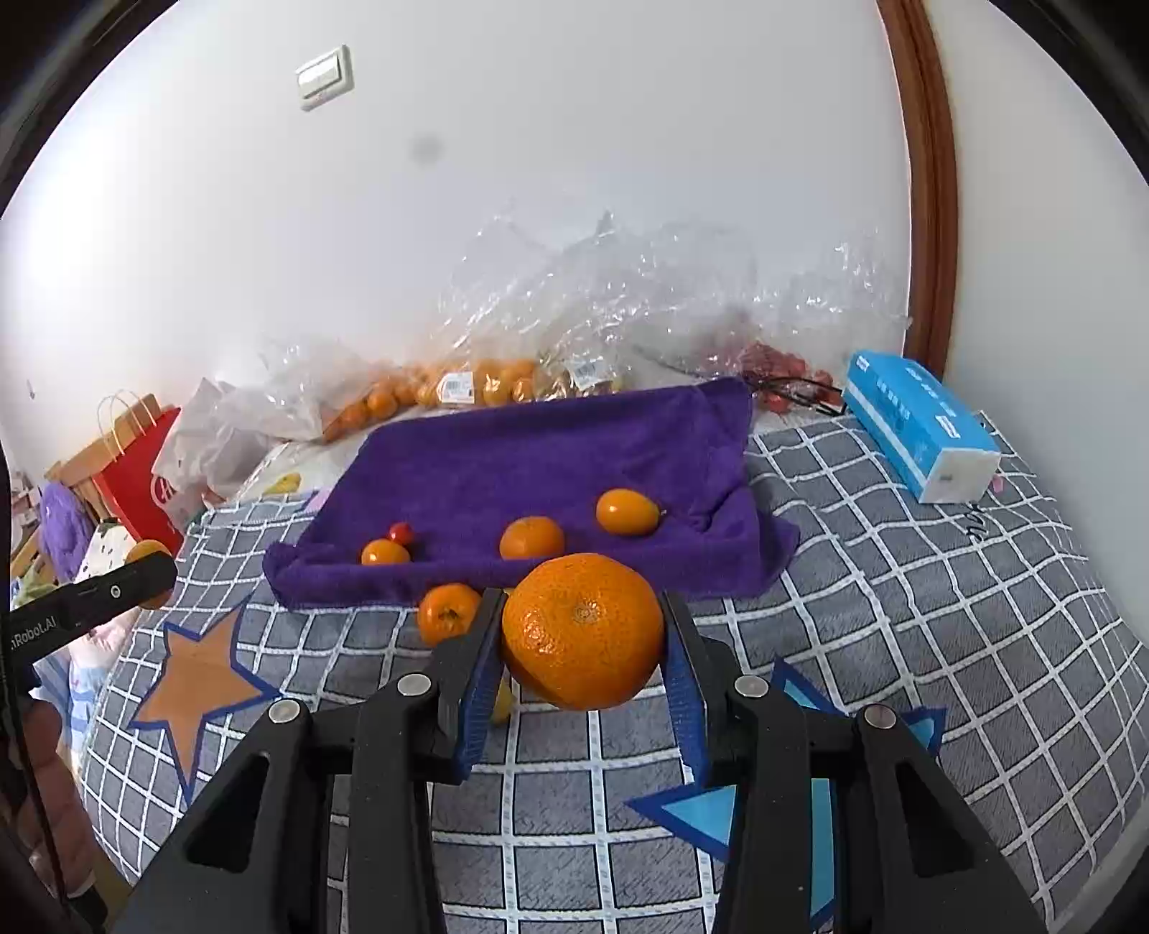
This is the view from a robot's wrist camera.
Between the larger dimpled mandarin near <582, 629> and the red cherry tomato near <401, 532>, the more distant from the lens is the red cherry tomato.
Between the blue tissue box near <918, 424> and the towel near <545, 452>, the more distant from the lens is the towel.
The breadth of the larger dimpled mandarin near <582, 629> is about 3.7 cm.
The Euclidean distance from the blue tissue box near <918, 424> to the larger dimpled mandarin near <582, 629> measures 31.7 cm.
